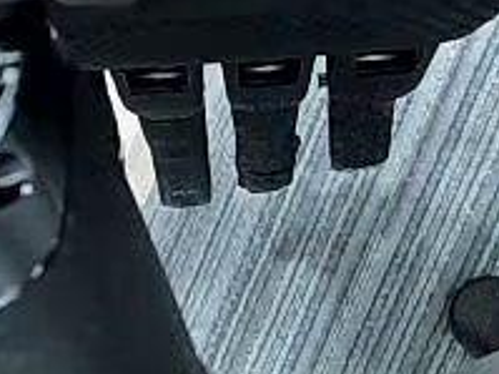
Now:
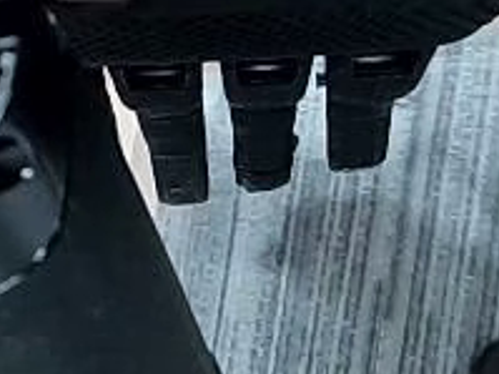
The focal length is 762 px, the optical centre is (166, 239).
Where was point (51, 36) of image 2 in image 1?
on the gripper
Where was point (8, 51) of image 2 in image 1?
on the gripper
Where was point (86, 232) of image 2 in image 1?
on the gripper
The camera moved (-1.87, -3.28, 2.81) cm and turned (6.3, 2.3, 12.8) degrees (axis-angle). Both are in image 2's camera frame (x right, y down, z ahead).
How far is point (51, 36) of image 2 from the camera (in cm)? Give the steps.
Match in image 1: it moves with the camera, so can't triangulate
Depth ≈ 7.1 cm
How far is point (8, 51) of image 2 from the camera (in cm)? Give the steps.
Match in image 1: it moves with the camera, so can't triangulate
Depth ≈ 6.7 cm
